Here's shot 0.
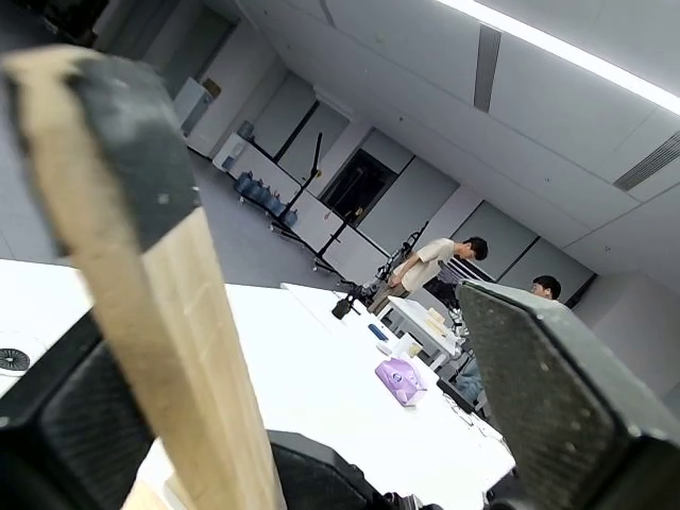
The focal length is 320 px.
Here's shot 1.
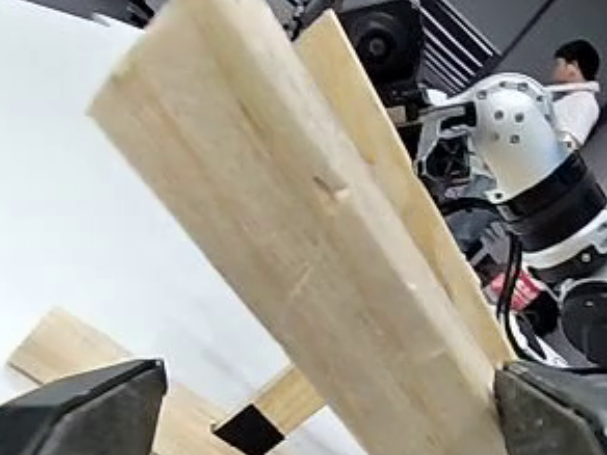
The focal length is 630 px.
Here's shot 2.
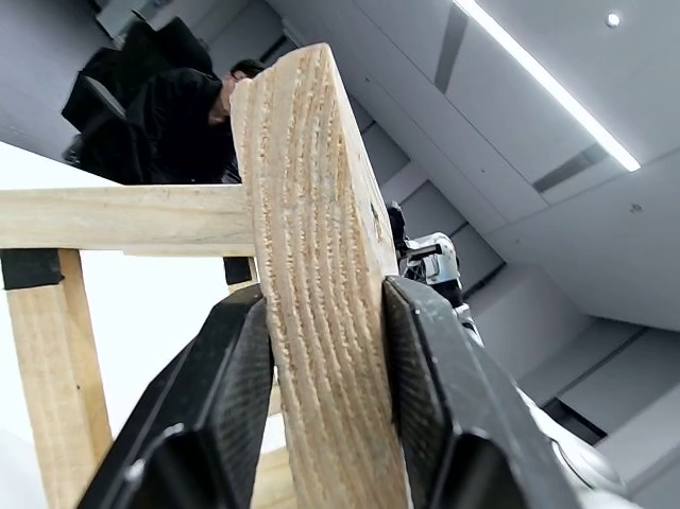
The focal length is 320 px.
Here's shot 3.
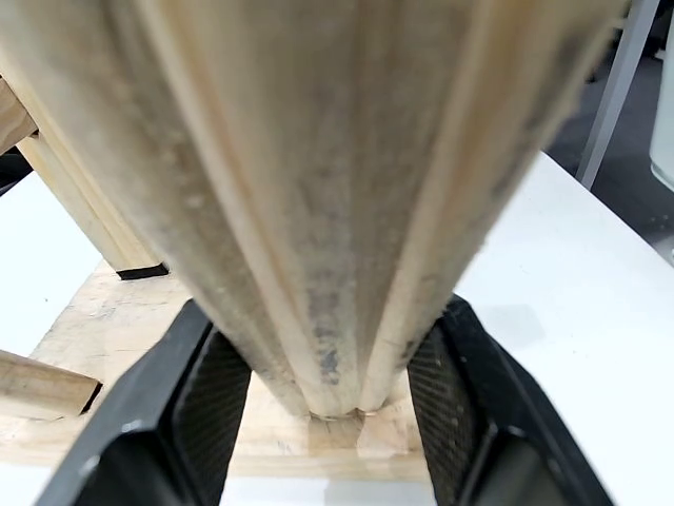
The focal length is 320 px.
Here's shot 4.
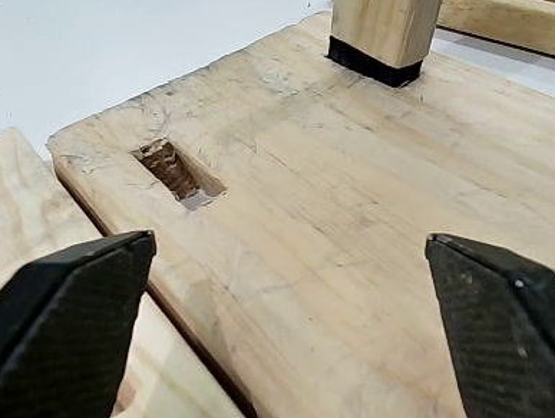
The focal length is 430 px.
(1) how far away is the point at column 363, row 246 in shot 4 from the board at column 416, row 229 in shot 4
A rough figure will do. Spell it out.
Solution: sixteen millimetres
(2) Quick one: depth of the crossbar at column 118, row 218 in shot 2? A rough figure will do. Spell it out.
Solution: one hundred ten millimetres
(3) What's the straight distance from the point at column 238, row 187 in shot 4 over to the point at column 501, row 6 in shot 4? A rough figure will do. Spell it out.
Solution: one hundred seventy-nine millimetres
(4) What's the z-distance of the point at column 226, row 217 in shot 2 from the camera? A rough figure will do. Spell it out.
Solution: one hundred three millimetres
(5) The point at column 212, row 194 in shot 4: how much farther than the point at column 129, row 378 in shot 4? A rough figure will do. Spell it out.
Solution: forty-seven millimetres
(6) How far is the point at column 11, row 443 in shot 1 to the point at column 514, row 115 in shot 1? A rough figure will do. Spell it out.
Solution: three hundred forty-six millimetres
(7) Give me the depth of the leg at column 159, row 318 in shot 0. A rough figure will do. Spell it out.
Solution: fifty-five millimetres
